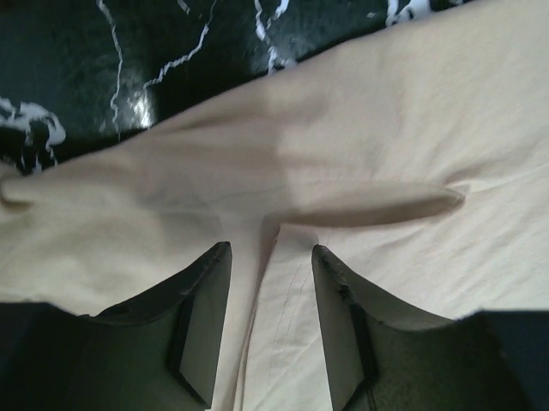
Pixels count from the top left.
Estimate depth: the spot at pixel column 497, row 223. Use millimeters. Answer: Depth: 191 millimeters.
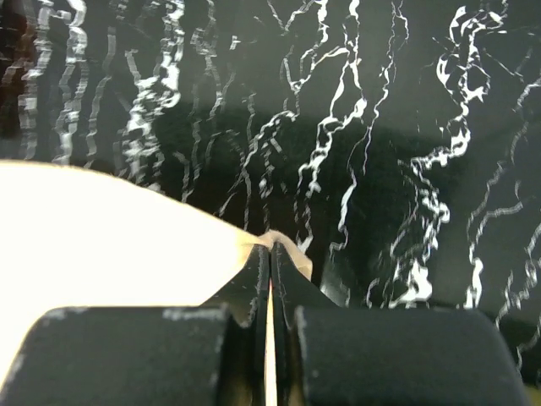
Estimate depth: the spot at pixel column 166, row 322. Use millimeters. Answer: Depth: 34 millimeters.
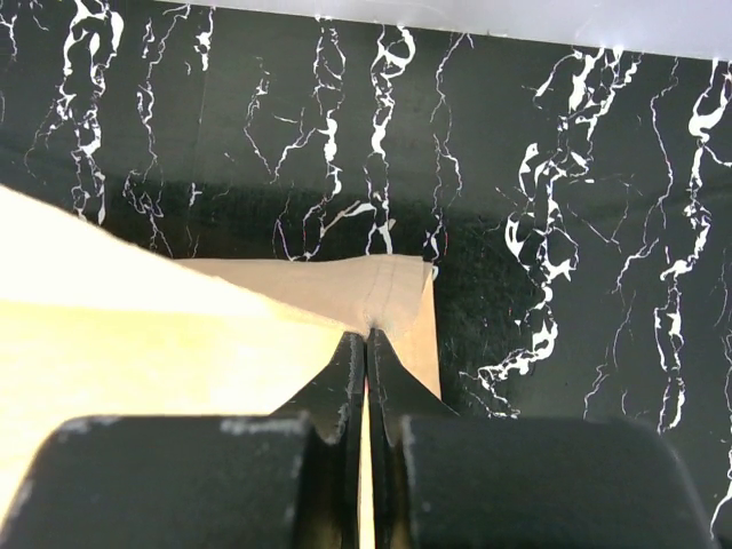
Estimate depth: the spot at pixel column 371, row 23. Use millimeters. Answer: Depth: 307 millimeters.
